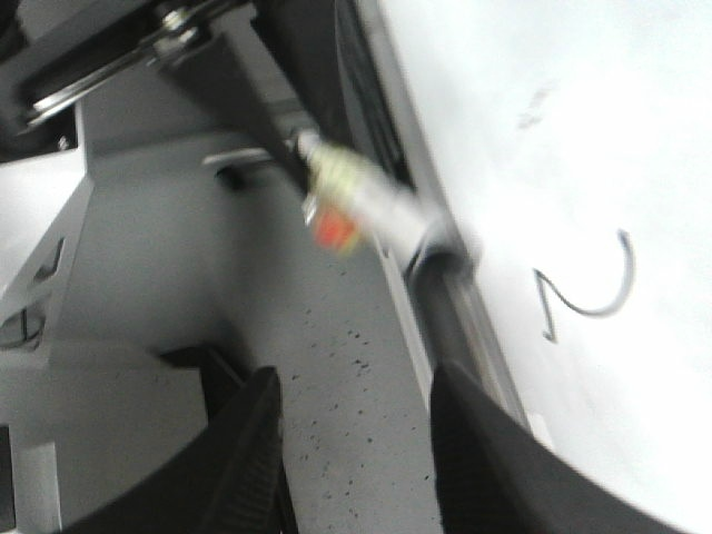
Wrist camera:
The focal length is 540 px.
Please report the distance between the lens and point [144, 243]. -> Approximately 130.1 cm.
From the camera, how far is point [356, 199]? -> Approximately 18.3 cm.
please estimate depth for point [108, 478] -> Approximately 62.8 cm.
